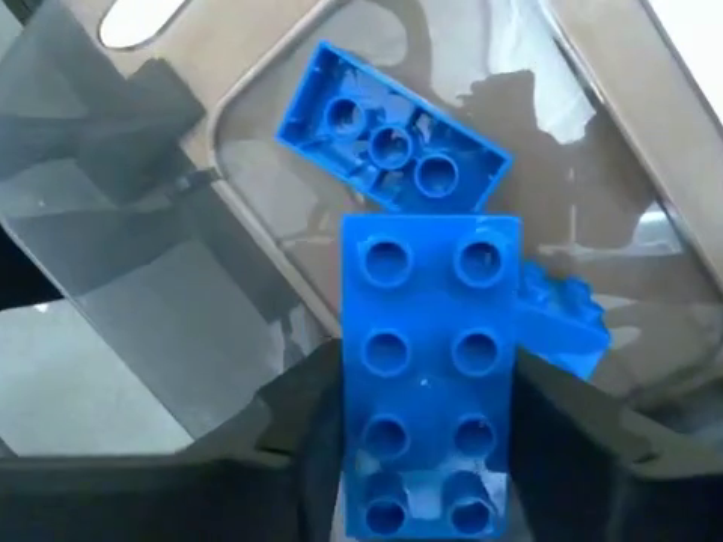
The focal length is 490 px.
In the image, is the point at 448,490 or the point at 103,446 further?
the point at 103,446

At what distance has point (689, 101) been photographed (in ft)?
0.462

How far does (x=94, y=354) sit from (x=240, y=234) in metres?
1.323

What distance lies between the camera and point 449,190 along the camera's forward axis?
5.74 inches

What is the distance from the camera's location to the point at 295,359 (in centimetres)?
19.6

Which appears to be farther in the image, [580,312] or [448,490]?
[580,312]

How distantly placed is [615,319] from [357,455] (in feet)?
0.403

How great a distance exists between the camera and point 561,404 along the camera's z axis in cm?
7.3

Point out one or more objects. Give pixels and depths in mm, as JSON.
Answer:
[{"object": "blue oblong brick", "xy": [425, 363], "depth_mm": 84}]

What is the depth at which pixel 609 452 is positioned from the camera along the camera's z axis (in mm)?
60

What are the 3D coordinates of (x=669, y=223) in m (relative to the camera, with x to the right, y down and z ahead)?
(0.100, -0.015, 0.153)

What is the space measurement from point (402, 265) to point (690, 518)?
5.1 cm

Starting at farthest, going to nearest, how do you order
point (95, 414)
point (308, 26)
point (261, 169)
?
point (95, 414), point (261, 169), point (308, 26)

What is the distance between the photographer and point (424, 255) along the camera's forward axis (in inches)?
3.27

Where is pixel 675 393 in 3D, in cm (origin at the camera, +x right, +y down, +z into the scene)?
(11.4, 4.5, 17.1)

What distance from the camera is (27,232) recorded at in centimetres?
11.6

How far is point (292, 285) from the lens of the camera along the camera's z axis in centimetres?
19.5

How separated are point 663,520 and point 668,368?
0.141 meters
